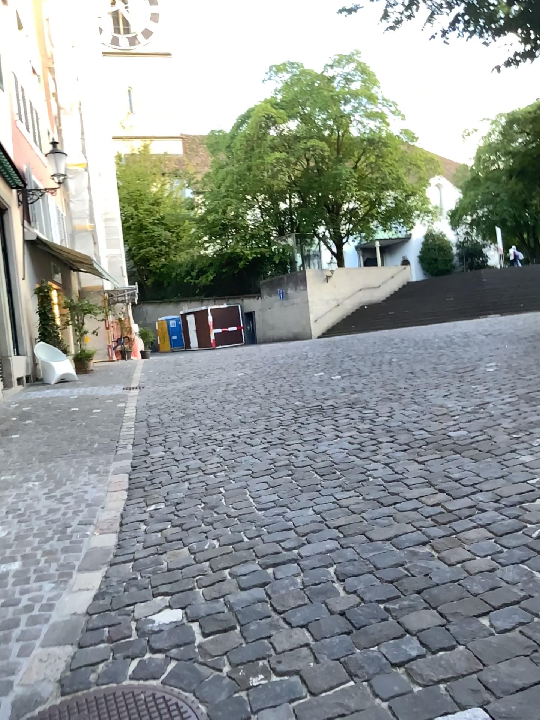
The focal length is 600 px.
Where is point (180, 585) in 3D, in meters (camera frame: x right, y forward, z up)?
(-0.41, 2.77, -1.07)

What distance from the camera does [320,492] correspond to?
3.77 metres

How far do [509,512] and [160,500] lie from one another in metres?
2.20

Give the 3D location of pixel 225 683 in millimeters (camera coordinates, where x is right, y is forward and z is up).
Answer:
(-147, 2018, -1111)

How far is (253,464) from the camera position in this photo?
4645 millimetres

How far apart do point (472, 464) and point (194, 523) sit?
180 centimetres

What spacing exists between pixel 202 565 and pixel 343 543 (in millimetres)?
696

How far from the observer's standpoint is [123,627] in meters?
2.48

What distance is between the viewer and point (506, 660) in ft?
6.36

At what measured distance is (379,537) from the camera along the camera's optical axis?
2.96 meters

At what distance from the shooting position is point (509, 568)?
99.0 inches

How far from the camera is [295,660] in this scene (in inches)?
82.0

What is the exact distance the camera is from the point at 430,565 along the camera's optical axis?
2609mm

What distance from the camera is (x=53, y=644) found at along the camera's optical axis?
2420 millimetres

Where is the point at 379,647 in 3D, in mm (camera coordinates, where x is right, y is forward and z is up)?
(384, 2082, -1020)
